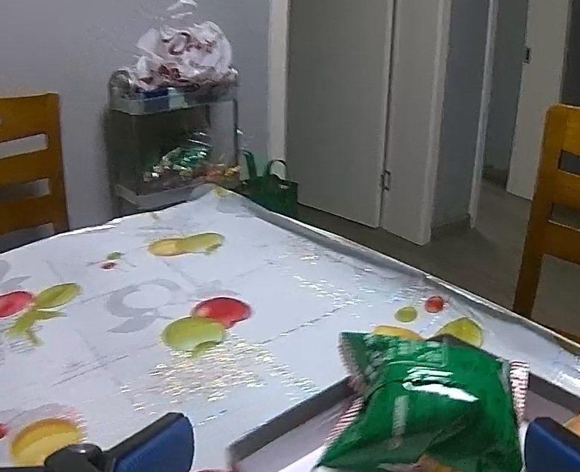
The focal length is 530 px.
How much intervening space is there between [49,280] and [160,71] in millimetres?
898

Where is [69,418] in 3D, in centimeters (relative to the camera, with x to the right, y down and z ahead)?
(-16.2, 12.6, 34.2)

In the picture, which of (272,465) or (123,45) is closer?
(272,465)

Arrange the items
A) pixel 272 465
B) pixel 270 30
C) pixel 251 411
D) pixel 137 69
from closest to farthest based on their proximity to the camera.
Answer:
1. pixel 272 465
2. pixel 251 411
3. pixel 137 69
4. pixel 270 30

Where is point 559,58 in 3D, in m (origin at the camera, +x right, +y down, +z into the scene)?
(1.678, -1.186, 2.945)

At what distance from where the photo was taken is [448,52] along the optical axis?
7.485ft

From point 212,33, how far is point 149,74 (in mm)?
204

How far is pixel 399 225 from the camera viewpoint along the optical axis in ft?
8.818

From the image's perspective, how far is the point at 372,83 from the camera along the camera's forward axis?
100.32 inches

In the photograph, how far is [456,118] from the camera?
2.477m

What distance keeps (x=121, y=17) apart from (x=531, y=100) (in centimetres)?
272.9

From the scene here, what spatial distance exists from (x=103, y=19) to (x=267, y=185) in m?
0.753

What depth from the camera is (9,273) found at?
0.563m

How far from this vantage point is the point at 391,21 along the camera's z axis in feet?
7.811

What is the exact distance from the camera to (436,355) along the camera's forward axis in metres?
0.277

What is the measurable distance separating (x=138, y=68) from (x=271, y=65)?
0.587 meters

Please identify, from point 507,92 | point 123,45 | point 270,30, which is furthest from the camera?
point 507,92

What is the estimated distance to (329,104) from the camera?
9.091ft

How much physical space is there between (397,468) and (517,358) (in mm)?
169

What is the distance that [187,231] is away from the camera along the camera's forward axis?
0.663 m

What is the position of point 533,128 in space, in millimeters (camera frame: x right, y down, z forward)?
(1582, -742, 3197)

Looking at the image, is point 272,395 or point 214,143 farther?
point 214,143

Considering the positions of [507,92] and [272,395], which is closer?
[272,395]
